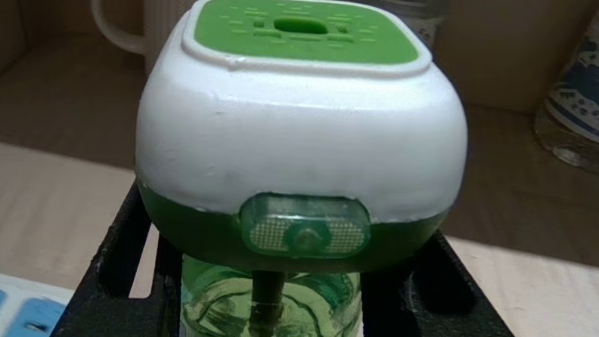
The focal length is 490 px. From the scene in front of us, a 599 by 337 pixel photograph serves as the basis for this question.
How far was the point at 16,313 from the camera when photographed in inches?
6.10

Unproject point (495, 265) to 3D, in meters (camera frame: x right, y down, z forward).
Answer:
(0.097, 0.049, 0.257)

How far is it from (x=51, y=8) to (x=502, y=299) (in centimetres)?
36.8

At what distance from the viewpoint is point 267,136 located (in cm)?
6.6

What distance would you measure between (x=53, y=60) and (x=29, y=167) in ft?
0.418

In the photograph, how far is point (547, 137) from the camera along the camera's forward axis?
1.142ft

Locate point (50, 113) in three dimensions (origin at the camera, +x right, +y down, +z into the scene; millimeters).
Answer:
(-163, -36, 295)

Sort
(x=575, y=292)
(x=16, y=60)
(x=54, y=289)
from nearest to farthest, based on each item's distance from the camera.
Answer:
(x=54, y=289), (x=575, y=292), (x=16, y=60)

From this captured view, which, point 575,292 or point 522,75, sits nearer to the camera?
point 575,292

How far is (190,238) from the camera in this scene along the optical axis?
7.4cm

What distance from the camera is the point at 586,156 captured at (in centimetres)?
33.3

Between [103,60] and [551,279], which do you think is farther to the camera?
[103,60]

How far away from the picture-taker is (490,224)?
281mm

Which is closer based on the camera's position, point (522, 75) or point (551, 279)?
point (551, 279)

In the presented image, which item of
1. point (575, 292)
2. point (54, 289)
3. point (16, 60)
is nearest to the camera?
point (54, 289)

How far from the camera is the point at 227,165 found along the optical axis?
6.7 cm

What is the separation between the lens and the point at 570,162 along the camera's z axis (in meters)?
0.340

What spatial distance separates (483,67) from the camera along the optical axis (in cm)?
37.0

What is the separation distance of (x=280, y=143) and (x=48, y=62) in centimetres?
34.2

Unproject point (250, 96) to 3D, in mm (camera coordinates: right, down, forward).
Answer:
(-7, -10, 67)

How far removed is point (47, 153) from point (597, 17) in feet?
1.104

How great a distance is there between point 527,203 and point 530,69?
11.8 centimetres

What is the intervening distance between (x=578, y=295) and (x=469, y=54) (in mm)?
184
